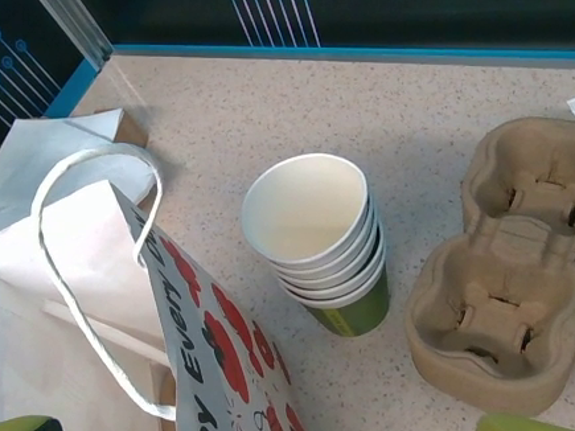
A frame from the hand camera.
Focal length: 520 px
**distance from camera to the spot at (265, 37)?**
29.8 inches

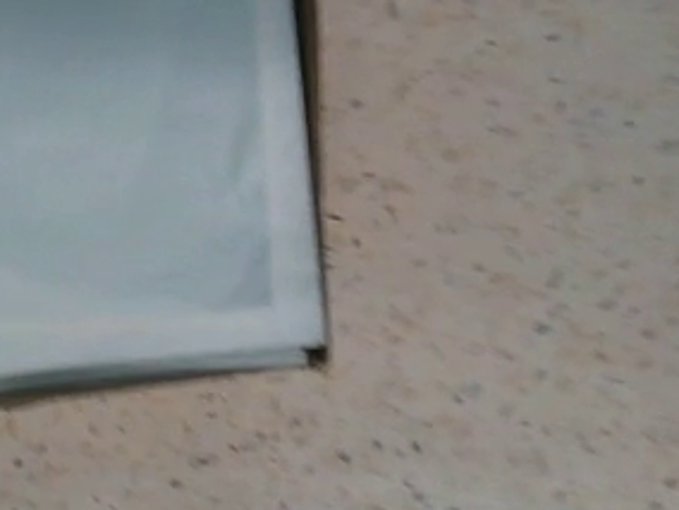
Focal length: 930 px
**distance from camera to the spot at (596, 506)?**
9.2 inches

